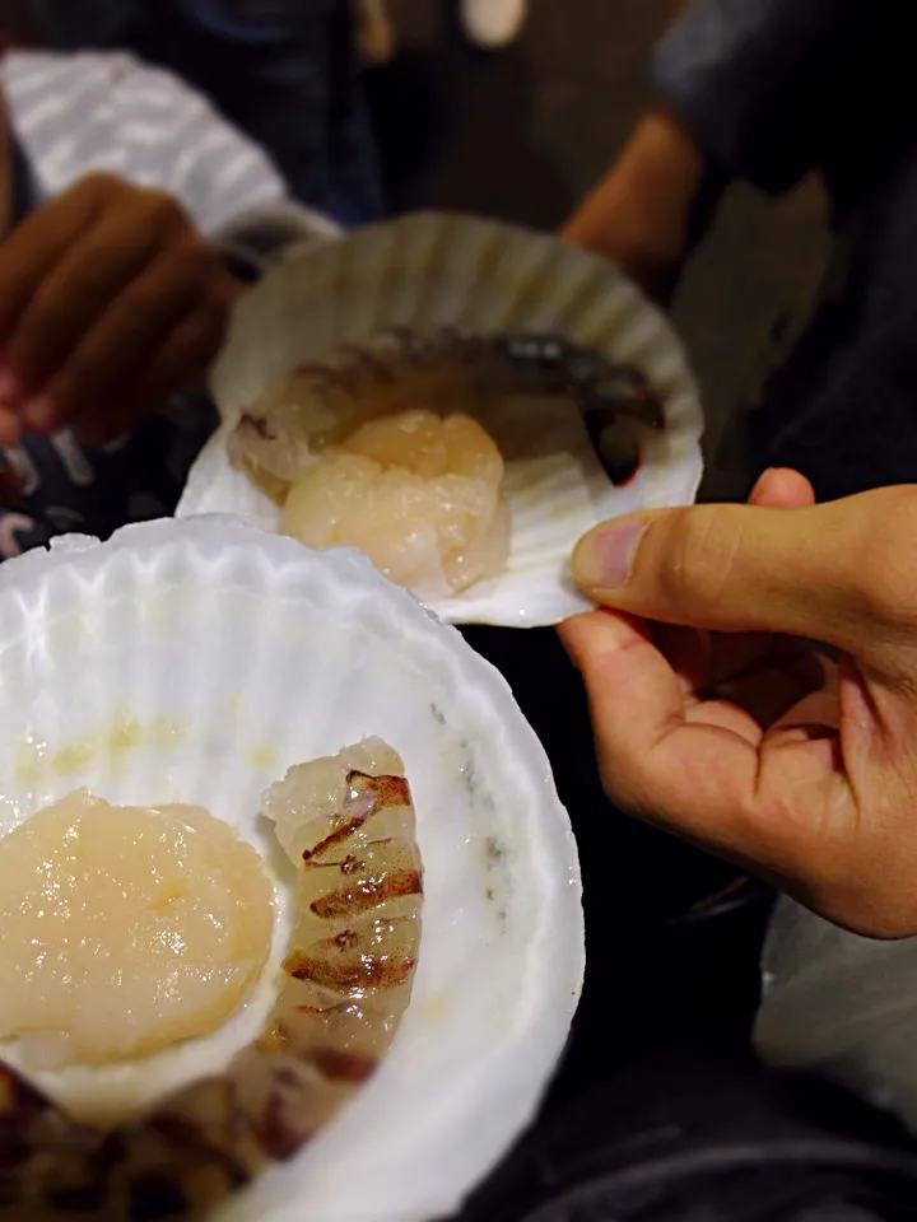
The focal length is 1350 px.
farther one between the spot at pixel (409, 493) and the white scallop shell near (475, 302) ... The white scallop shell near (475, 302).
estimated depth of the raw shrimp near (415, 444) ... 29.2 centimetres.
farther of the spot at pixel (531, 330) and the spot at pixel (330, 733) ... The spot at pixel (531, 330).
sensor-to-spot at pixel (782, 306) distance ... 30.4 centimetres.
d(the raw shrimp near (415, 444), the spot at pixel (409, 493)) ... 1.5 centimetres.
